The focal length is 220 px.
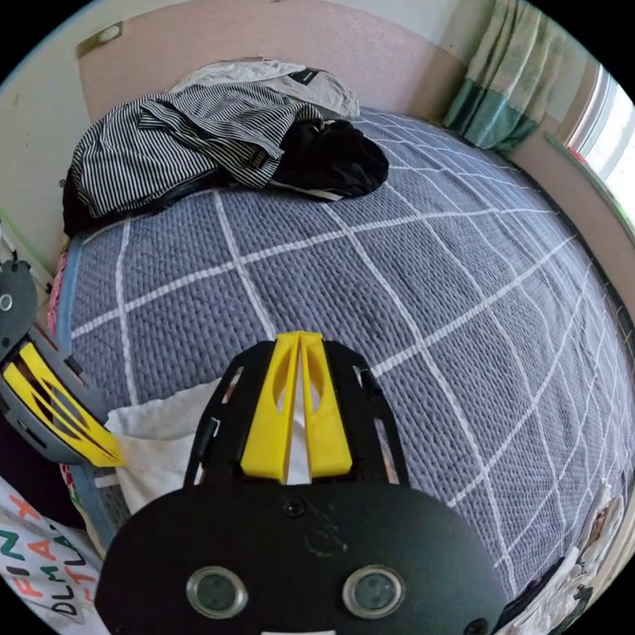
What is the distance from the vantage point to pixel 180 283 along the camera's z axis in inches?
8.06

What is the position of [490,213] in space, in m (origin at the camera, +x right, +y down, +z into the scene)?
(0.406, -0.252, 0.399)

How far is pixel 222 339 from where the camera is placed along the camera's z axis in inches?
7.36

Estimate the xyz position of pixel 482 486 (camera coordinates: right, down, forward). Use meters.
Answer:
(0.184, 0.178, 0.156)

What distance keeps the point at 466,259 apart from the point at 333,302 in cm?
23.8

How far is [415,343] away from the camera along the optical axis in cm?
21.8

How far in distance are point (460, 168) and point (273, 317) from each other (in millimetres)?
723

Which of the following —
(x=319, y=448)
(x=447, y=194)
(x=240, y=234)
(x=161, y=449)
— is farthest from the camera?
(x=447, y=194)

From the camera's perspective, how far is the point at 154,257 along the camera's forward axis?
0.704ft

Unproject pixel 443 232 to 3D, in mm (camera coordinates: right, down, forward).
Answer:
(202, -139, 312)

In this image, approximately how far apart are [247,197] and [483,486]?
1.537 ft

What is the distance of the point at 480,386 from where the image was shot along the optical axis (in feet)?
0.684

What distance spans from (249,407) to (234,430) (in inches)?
0.41

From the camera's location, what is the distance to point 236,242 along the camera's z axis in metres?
0.238

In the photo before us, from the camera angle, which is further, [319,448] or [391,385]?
[391,385]

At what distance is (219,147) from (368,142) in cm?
22.1

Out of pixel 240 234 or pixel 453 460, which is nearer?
pixel 453 460

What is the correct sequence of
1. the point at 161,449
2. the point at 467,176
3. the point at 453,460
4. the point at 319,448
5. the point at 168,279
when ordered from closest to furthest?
the point at 319,448, the point at 161,449, the point at 453,460, the point at 168,279, the point at 467,176

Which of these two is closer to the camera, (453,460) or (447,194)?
(453,460)

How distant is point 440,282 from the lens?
0.262 metres

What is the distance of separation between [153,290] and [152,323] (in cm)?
4.0

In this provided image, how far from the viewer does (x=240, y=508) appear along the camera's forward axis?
0.127 feet

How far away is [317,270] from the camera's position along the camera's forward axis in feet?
0.788
